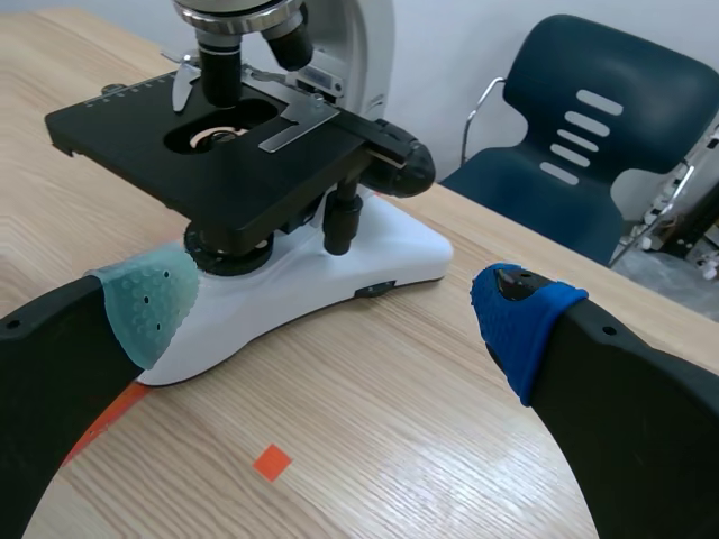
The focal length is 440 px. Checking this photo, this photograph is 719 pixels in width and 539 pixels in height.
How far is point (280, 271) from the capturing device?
334mm

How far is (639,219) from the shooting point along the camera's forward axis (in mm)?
1633

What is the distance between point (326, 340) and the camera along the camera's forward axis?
37.8cm

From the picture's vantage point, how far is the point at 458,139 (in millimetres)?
1307

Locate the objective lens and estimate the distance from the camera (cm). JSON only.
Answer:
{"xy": [220, 69], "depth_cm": 22.6}

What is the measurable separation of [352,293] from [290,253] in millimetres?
75

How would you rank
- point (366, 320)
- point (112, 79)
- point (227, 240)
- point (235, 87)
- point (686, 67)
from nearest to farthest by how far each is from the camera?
point (227, 240), point (235, 87), point (366, 320), point (112, 79), point (686, 67)

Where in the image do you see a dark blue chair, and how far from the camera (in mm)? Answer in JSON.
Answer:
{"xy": [583, 135], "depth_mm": 1098}

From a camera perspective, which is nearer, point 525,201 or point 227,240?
point 227,240

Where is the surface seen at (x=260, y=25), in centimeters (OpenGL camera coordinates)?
(-5.0, 11.4, -20.5)

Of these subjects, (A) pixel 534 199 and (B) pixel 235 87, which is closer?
(B) pixel 235 87

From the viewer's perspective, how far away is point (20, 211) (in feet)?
1.370

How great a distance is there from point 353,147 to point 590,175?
110.2 centimetres

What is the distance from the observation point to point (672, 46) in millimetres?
1041

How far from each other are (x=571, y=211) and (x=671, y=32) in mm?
467

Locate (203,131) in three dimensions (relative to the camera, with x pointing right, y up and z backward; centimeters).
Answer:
(-9.7, 8.1, -26.1)

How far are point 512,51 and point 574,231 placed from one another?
0.498 metres

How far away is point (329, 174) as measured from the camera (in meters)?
0.250

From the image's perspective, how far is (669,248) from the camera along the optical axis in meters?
1.606
